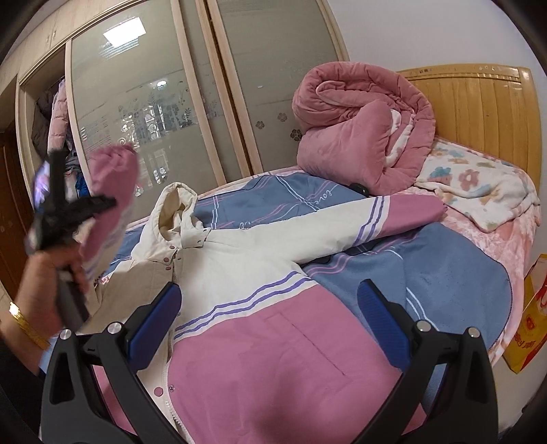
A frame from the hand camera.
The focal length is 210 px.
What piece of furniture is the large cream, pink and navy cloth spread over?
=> The bed
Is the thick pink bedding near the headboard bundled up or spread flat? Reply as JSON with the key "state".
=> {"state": "bundled up"}
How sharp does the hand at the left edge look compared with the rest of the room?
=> The hand is blurred, while the rest of the room is fairly sharp.
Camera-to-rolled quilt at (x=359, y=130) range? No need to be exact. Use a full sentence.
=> The rolled quilt at (x=359, y=130) lies at roughly 0.62 metres from the camera.
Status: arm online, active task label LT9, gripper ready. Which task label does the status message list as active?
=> LT9
